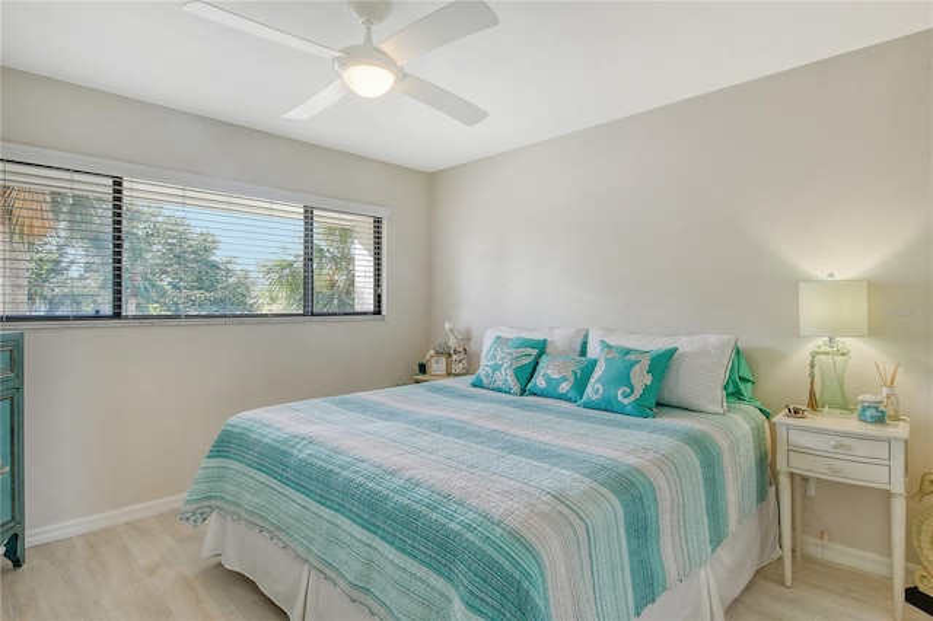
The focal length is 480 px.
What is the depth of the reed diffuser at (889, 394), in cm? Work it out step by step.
Endpoints: (887, 365), (888, 420)
Physical span ≈ 25.2 cm
Span in the image = √((888 - 887)² + (420 - 365)²) = 55 px
Depth = focal length × physical span / span in the image = 480 × 25.2 / 55 = 219.9 cm
